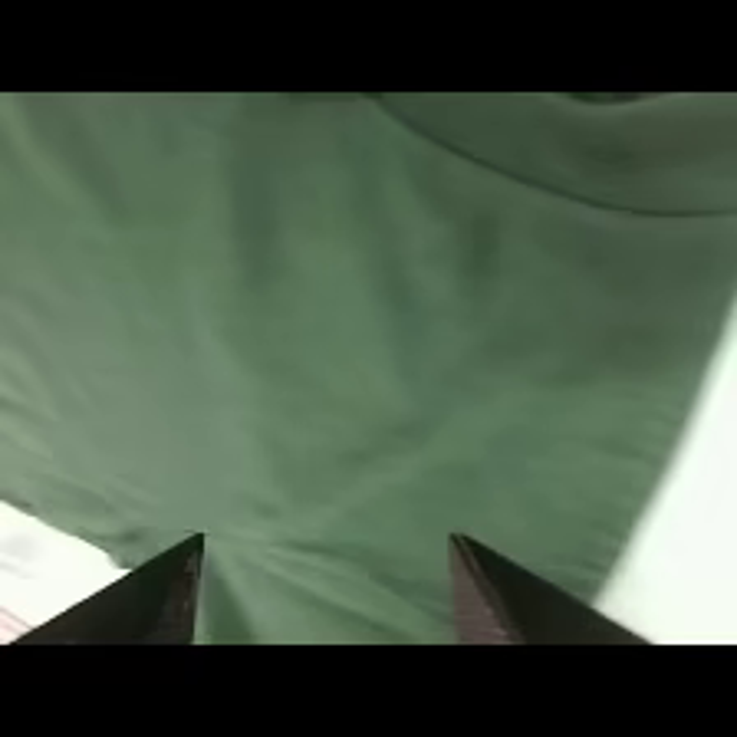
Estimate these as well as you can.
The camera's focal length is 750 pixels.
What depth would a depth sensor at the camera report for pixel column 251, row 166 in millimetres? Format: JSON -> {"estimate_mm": 228}
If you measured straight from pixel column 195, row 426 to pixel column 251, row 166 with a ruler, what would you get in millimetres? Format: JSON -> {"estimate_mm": 123}
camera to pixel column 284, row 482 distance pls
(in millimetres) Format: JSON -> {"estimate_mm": 293}
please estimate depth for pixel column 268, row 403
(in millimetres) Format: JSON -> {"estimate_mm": 278}
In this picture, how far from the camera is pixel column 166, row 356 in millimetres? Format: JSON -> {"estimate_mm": 306}
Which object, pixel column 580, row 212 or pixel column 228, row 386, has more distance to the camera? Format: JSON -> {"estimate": "pixel column 228, row 386"}
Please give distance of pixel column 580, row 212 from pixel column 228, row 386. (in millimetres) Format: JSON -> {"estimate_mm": 155}
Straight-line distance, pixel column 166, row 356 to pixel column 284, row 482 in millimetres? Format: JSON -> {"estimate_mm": 71}
